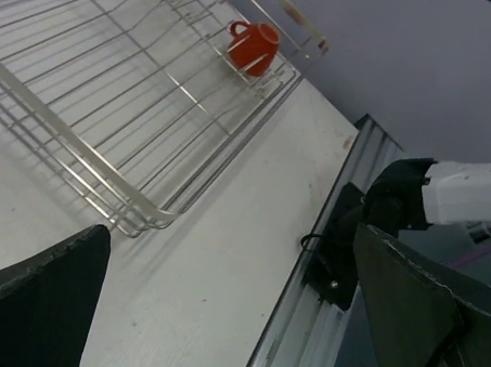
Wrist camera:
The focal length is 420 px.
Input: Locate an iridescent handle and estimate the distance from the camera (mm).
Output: I can't spot any iridescent handle.
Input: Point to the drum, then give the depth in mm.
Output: I don't see the drum anywhere in the frame.
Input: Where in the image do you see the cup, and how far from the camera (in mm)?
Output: (253, 47), 581 mm
